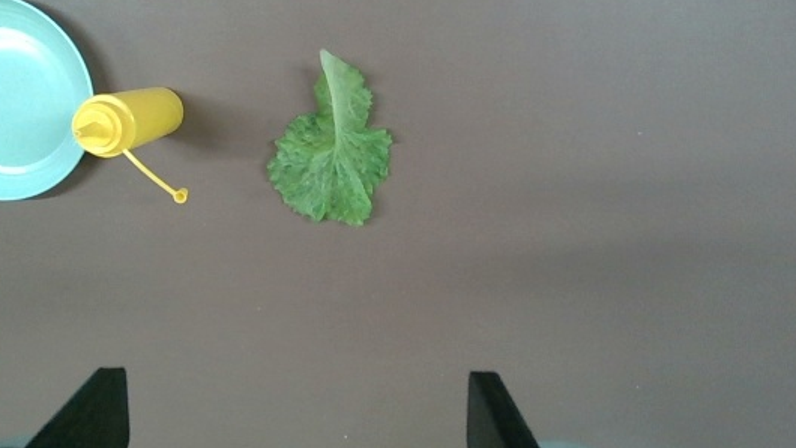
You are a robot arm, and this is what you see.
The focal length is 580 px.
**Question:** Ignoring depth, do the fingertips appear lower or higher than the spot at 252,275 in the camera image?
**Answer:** lower

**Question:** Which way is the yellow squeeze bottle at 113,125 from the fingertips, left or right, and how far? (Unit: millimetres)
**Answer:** 155 mm left

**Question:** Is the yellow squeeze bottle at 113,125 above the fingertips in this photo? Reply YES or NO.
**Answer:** YES

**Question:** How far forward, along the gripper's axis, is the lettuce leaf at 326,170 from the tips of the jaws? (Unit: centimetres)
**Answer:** 41.2 cm

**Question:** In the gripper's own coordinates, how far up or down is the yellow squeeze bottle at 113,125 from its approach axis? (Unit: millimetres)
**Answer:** 64 mm up

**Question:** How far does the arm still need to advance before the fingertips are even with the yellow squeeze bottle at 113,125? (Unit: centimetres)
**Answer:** 27.5 cm

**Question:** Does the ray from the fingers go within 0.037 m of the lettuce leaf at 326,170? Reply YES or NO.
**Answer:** YES

